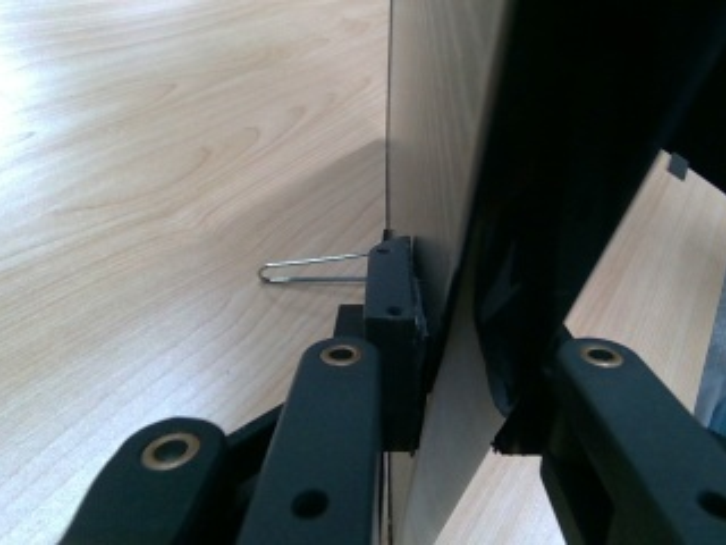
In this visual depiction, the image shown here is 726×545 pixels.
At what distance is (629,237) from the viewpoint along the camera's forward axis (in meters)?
0.408

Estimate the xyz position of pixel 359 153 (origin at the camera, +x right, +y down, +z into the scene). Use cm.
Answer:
(-0.2, -8.9, 36.7)

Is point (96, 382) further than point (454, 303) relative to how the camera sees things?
Yes

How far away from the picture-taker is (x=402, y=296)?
0.088 meters

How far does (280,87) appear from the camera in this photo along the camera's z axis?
385mm

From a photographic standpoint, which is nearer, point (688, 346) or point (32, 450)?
point (32, 450)

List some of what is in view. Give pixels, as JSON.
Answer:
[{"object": "wire clip", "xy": [307, 269]}]

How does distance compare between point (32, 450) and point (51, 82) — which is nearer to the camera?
point (32, 450)

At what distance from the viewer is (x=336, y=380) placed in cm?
7.0

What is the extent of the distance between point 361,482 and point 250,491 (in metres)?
0.022

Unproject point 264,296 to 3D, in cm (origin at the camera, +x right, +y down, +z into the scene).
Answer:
(-5.3, 1.3, 27.2)

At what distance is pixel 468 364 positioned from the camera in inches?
2.85

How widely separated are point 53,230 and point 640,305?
0.384 m

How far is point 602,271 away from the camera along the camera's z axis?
369 millimetres

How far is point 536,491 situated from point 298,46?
0.383 m

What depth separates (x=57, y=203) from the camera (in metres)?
0.269

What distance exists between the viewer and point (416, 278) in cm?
9.8
